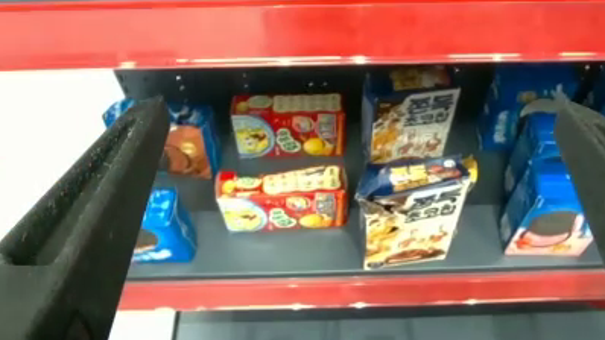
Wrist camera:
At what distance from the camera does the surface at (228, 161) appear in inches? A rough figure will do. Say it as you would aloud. twenty-seven inches
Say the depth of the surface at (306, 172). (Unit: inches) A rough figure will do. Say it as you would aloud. twenty-three inches
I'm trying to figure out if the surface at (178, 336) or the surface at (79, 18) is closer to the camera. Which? the surface at (79, 18)
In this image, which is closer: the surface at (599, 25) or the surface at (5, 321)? the surface at (5, 321)
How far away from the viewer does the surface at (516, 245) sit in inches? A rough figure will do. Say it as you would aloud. twenty-three inches
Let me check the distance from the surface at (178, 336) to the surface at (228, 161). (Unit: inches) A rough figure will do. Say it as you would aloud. sixteen inches
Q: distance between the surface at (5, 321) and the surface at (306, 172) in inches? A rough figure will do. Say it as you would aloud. twenty inches
